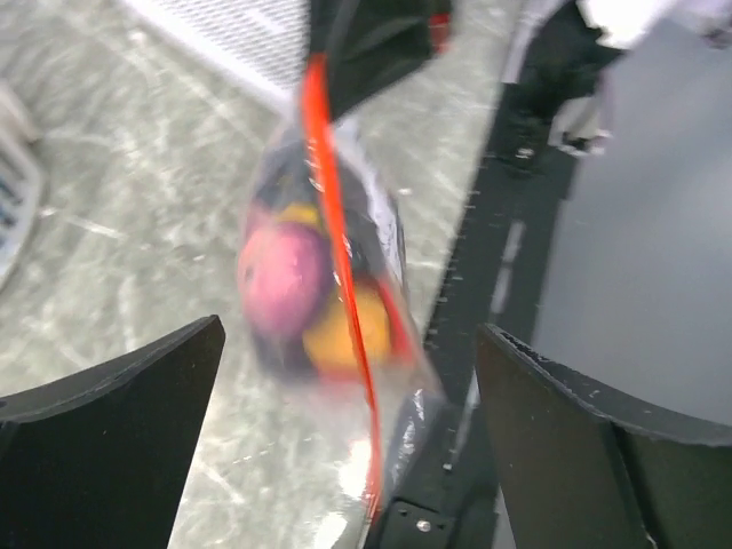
What's the depth to the point at 126,337? No need to be exact.
About 44 cm.
The point at 535,257 and the point at 57,507: which one is nearer to the camera?
The point at 57,507.
Is the point at 595,316 nearer than 24 cm to the camera or not? (yes/no)
No.
